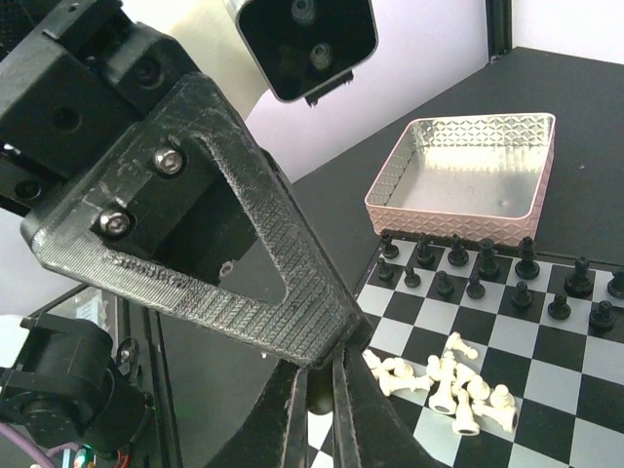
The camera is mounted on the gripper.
Is the pink ribbed tray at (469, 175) inside 0.2 m of the manipulator's finger tips? (Y/N) N
Operator question: how far should I jog the arm left/right and up/down to center on the black-and-grey checkered board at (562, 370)? 0.180 m to the right, 0.137 m down
How far does the arm still need to advance before the fingertips are even with the black-and-grey checkered board? 0.136 m
